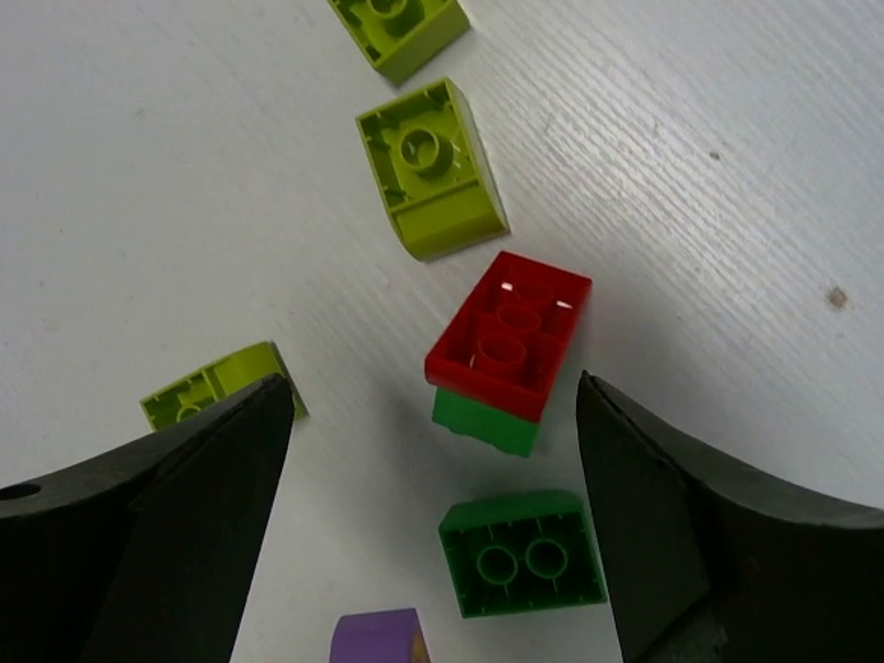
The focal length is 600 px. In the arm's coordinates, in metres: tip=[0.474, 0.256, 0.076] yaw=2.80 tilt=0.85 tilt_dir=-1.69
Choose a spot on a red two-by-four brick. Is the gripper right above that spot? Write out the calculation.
Red two-by-four brick: pixel (499, 354)
Going straight down, the gripper lands at: (435, 386)
Offset right in the picture ≈ 0.013 m
Offset up in the picture ≈ 0.007 m
Picture right, in the arm's axes = (cos(yaw), sin(yaw)) = (cos(2.80), sin(2.80)) = (-0.942, 0.335)
Picture up, in the arm's axes = (-sin(yaw), cos(yaw)) = (-0.335, -0.942)
Move = offset right * picture right + offset up * picture up = 0.013 * (-0.942, 0.335) + 0.007 * (-0.335, -0.942) = (-0.015, -0.002) m
Target = tip + move = (0.474, 0.256) + (-0.015, -0.002) = (0.459, 0.254) m
Length of the move = sqrt((-0.015)^2 + (-0.002)^2) = 0.015 m
Lined up (within 0.02 m)? 0.015 < 0.02, so yes
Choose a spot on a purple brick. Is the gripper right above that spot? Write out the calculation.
Purple brick: pixel (375, 645)
Going straight down, the gripper lands at: (435, 386)
Offset right in the picture ≈ -0.036 m
Offset up in the picture ≈ -0.106 m
Picture right, in the arm's axes = (cos(yaw), sin(yaw)) = (cos(2.80), sin(2.80)) = (-0.942, 0.335)
Picture up, in the arm's axes = (-sin(yaw), cos(yaw)) = (-0.335, -0.942)
Move = offset right * picture right + offset up * picture up = -0.036 * (-0.942, 0.335) + (-0.106) * (-0.335, -0.942) = (0.069, 0.088) m
Target = tip + move = (0.474, 0.256) + (0.069, 0.088) = (0.543, 0.344) m
Length of the move = sqrt(0.069^2 + 0.088^2) = 0.112 m
Lined up (within 0.02 m)? 0.112 >= 0.02, so no
